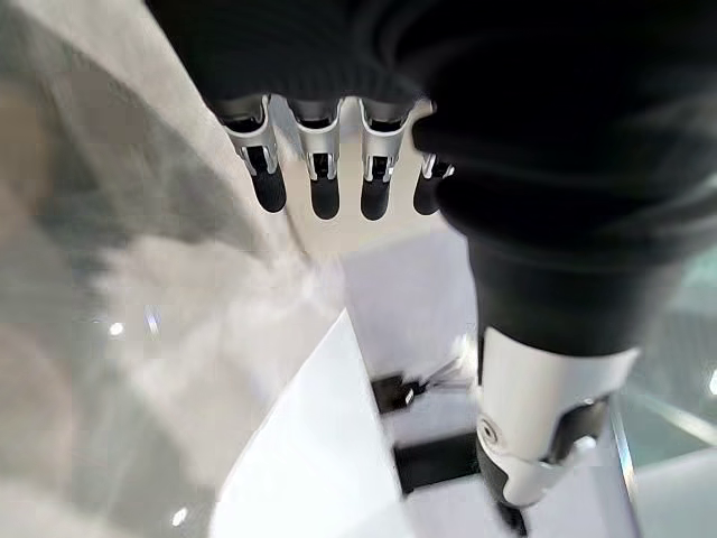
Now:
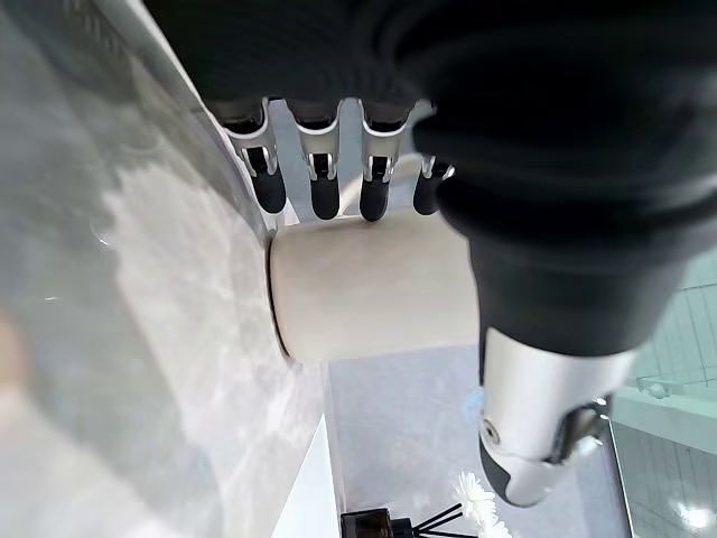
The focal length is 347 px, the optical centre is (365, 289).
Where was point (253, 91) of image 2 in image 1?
on the gripper
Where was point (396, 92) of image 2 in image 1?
on the gripper
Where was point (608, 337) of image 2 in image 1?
on the gripper
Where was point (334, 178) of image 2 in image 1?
on the gripper
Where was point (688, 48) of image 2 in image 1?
on the gripper
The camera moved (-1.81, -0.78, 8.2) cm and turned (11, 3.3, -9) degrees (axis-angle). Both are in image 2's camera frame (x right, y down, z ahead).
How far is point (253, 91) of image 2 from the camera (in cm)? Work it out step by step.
Same point in image 1: it moves with the camera, so can't triangulate
Estimated depth ≈ 7.2 cm
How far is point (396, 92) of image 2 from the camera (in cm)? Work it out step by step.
Same point in image 1: it moves with the camera, so can't triangulate
Estimated depth ≈ 6.2 cm
